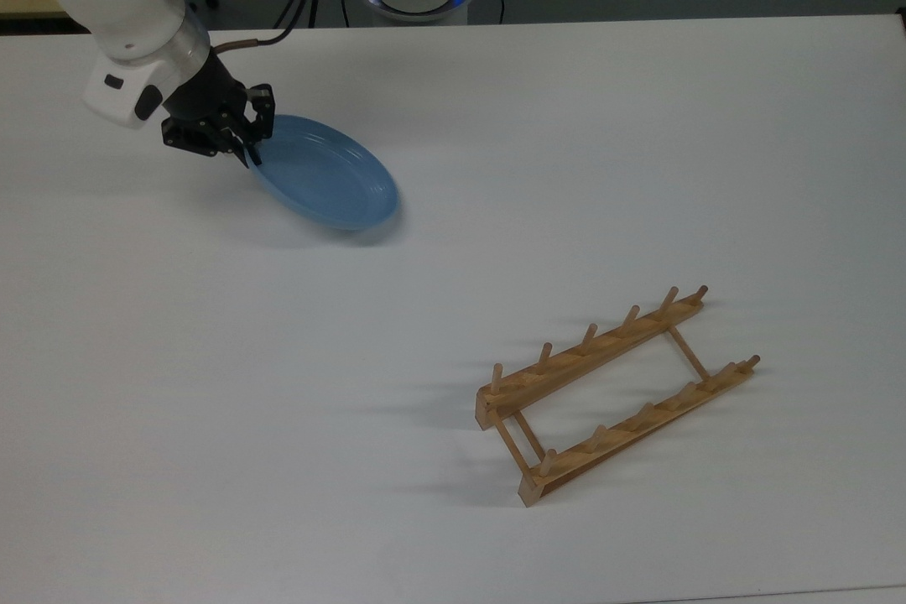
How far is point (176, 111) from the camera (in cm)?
74.8
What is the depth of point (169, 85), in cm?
69.5
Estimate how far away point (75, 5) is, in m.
0.608
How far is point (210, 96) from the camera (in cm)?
74.5
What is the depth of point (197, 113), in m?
0.752
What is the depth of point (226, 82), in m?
0.758
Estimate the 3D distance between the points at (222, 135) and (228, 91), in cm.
7.6
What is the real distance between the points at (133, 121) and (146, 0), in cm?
10.9
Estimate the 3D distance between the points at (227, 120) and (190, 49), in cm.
11.3
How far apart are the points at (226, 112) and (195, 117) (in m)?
0.040
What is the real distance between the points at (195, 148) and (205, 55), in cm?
14.9
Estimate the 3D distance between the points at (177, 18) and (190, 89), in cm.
7.5
